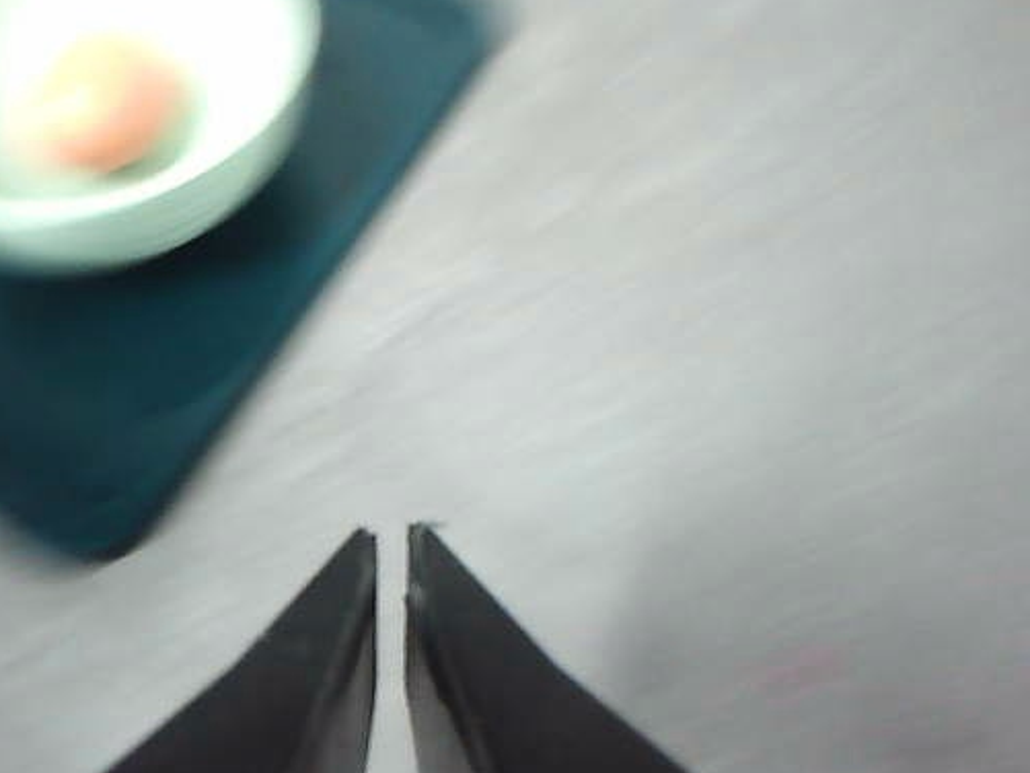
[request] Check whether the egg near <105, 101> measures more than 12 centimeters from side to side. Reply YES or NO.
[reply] NO
